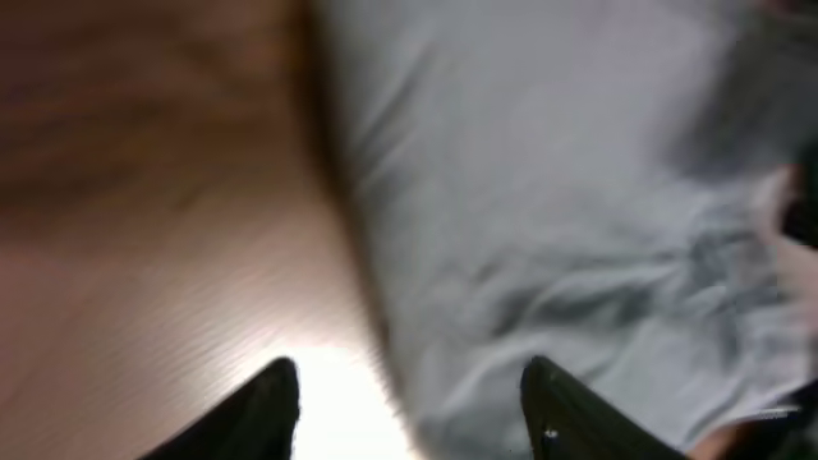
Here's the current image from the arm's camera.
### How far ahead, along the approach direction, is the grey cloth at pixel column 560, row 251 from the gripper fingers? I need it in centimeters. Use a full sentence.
In the pointing direction, the distance still to close between the jaws and the grey cloth at pixel column 560, row 251 is 14.2 centimetres.

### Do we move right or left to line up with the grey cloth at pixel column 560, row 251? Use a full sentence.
Compared with the jaws, the grey cloth at pixel column 560, row 251 is off to the right.

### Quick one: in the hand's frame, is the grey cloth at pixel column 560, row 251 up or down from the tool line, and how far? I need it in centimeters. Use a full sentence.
The gripper's vertical error to the grey cloth at pixel column 560, row 251, expressed in its own frame, is 4.5 centimetres down.

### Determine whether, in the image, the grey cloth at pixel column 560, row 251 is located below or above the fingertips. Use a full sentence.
The grey cloth at pixel column 560, row 251 appears above the fingertips in the image.

